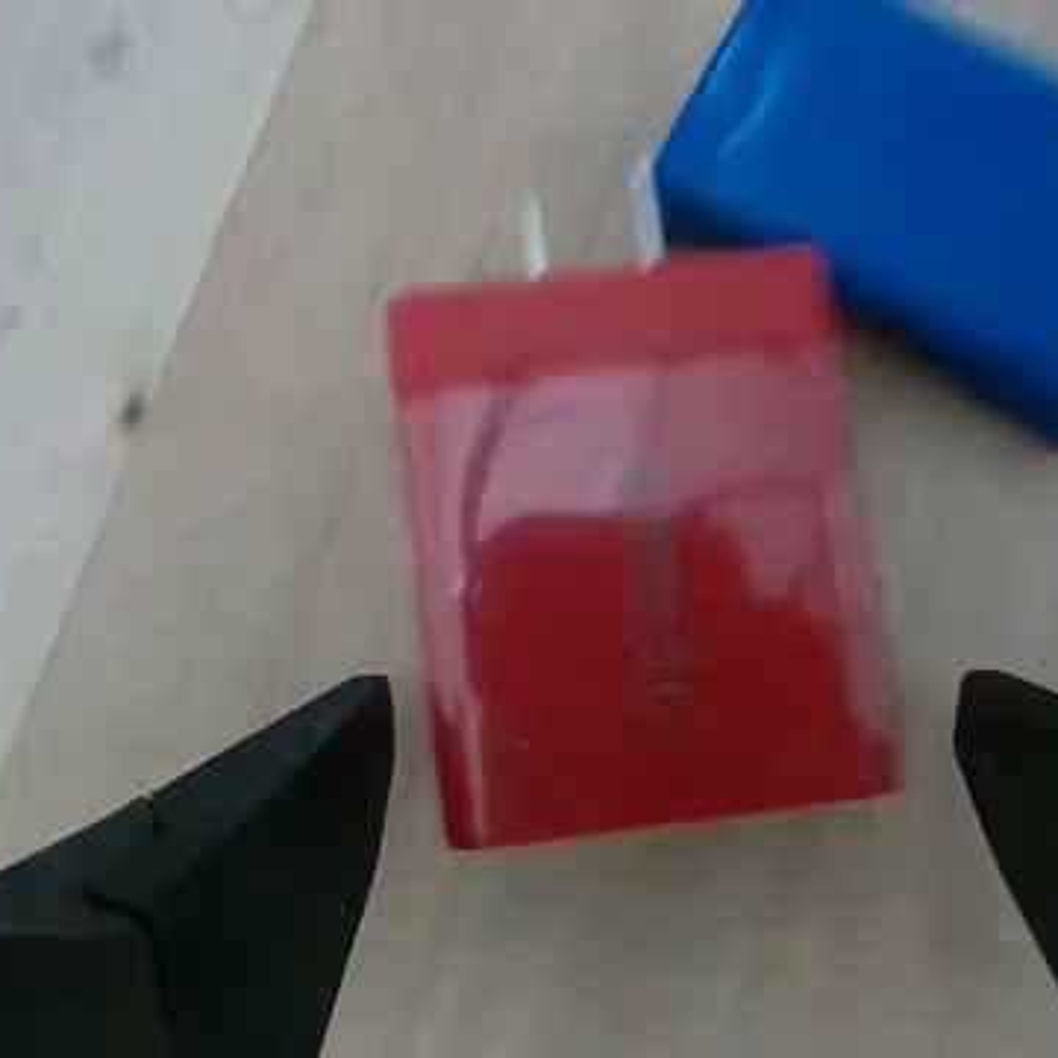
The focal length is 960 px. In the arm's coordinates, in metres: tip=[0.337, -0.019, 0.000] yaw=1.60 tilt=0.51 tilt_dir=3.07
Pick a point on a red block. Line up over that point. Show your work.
Red block: pixel (650, 530)
Going straight down, the gripper lands at: (671, 704)
Gap right in the image ≈ -0.004 m
Gap up in the image ≈ 0.018 m
Image right, in the arm's axes = (cos(yaw), sin(yaw)) = (cos(1.60), sin(1.60)) = (-0.029, 1.000)
Image up, in the arm's axes = (-sin(yaw), cos(yaw)) = (-1.000, -0.029)
Move = gap right × image right + gap up × image up = -0.004 × (-0.029, 1.000) + 0.018 × (-1.000, -0.029) = (-0.018, -0.005) m
New position = tip + move = (0.337, -0.019) + (-0.018, -0.005) = (0.319, -0.024) m
Distance to move = √((-0.018)² + (-0.005)²) = 0.019 m
Lined up already (within 0.02 m)? 0.019 < 0.02, so yes
